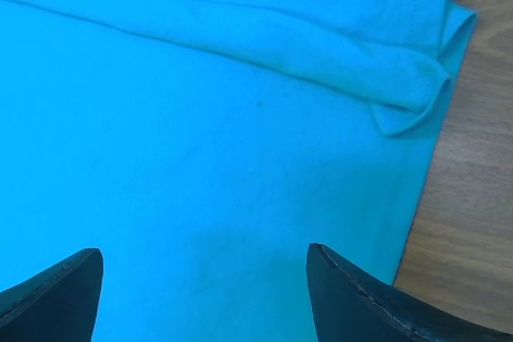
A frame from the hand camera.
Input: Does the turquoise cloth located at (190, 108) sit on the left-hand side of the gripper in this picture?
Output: yes
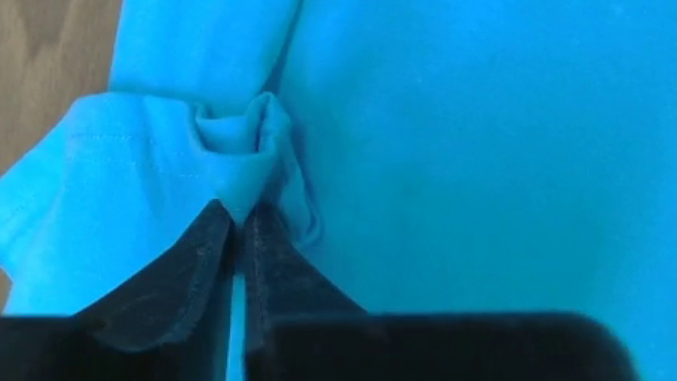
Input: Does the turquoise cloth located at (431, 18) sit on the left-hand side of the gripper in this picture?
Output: no
